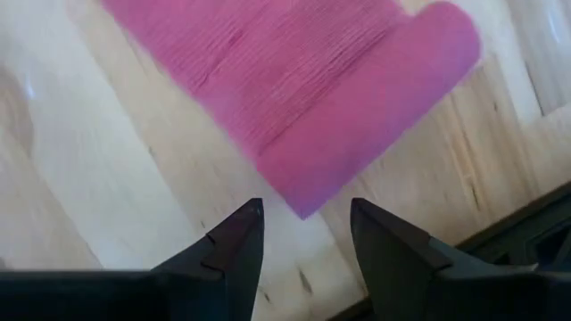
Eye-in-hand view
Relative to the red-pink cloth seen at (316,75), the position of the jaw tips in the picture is lower.
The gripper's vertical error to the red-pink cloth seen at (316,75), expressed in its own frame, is 4.5 centimeters up.
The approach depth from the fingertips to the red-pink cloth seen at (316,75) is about 4.0 centimeters.
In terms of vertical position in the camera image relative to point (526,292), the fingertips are further up.
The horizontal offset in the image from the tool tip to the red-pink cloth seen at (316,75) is 0.4 centimeters right.
